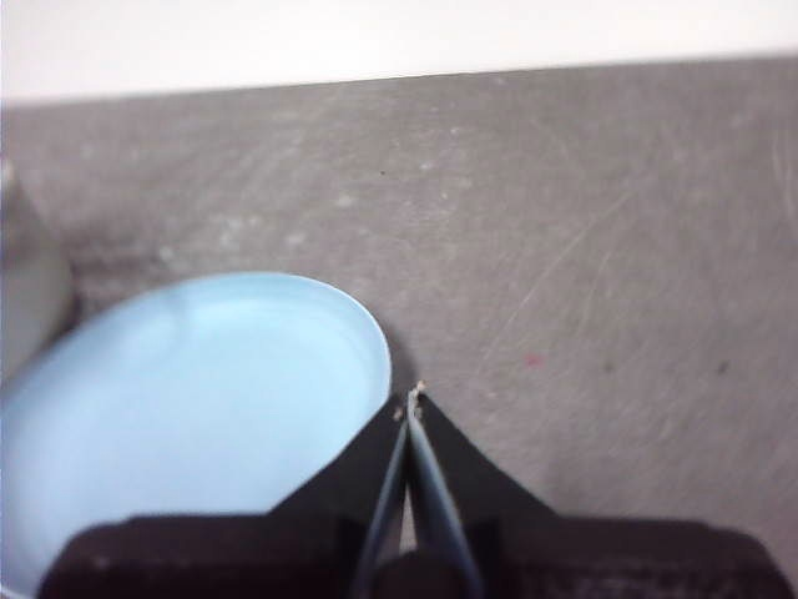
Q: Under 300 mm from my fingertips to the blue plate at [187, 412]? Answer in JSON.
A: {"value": true}
